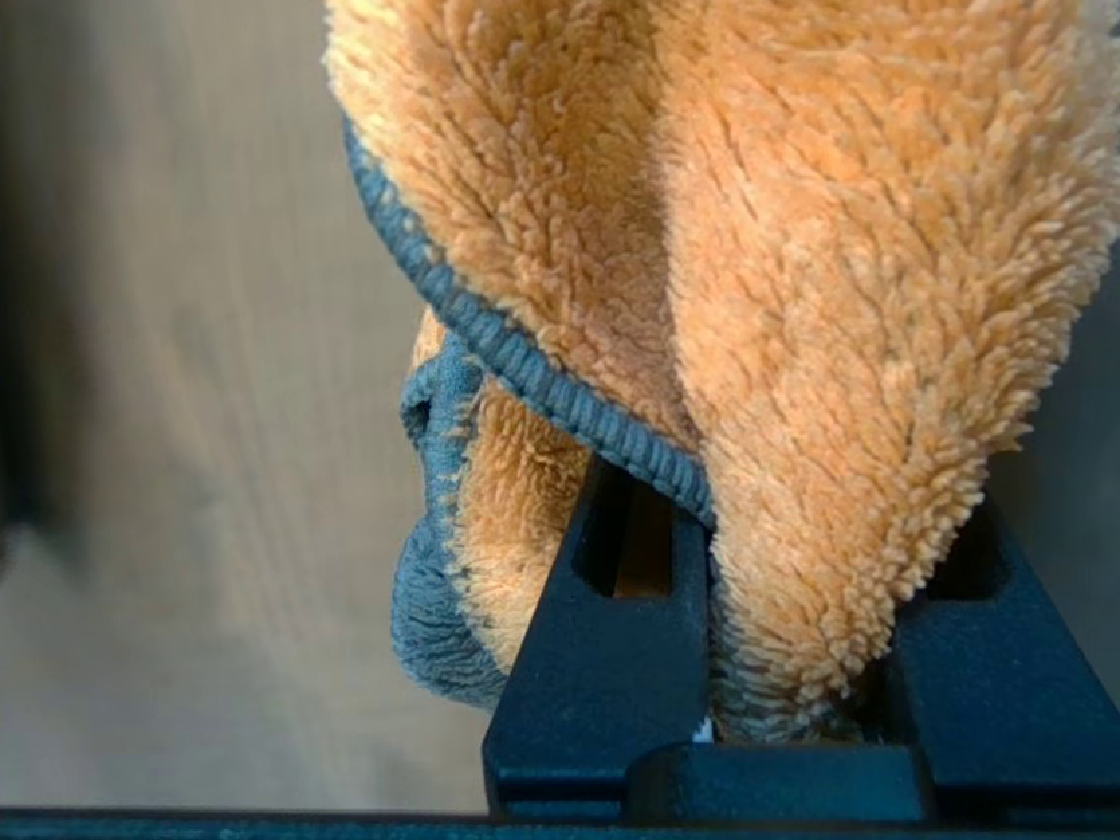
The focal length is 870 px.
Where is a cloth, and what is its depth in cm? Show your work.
Position in the image: (770, 251)
Opposite edges: (432, 307), (1084, 307)
Size in the image = 1084 - 432 = 652 px
Physical size ≈ 5.4 cm
Distance from the camera = focal length · physical size / size in the image = 870 · 5.4 / 652 = 7.2 cm
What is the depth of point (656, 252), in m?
0.080
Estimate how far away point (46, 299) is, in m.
0.204
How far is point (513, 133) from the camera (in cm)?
7.1
